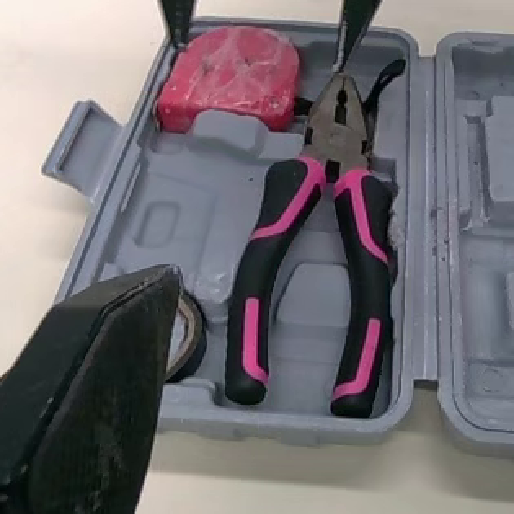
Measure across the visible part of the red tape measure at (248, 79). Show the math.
Physical size ≈ 5.9 cm
Edges: (167, 79), (299, 79)
Apparent size = 299 − 167 = 132 px
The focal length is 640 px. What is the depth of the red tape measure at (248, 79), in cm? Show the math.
Distance from the camera = focal length × physical size / apparent size = 640 × 5.9 / 132 = 28.6 cm
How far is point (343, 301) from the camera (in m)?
0.229
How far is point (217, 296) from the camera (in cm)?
22.3
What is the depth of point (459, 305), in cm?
21.6
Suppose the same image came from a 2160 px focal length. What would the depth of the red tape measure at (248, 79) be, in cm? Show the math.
Distance from the camera = focal length × physical size / apparent size = 2160 × 5.9 / 132 = 96.5 cm
